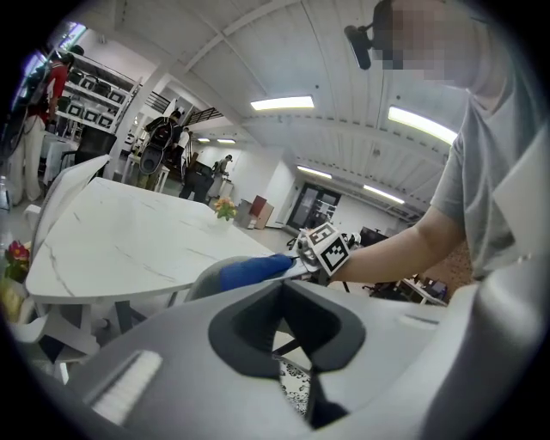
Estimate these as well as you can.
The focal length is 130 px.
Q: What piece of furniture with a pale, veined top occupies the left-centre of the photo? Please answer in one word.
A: Table
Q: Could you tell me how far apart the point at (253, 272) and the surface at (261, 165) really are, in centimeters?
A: 432 centimetres
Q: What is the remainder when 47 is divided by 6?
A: The remainder is 5, since 6 multiplied by 7 equals 42.
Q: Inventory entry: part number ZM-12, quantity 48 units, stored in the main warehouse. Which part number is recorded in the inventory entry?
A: Part number ZM-12
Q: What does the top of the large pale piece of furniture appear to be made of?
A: Marble or a marble-like material
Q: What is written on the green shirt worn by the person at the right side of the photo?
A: The shirt worn by the person at the right is grey rather than green, and no writing is visible on it.
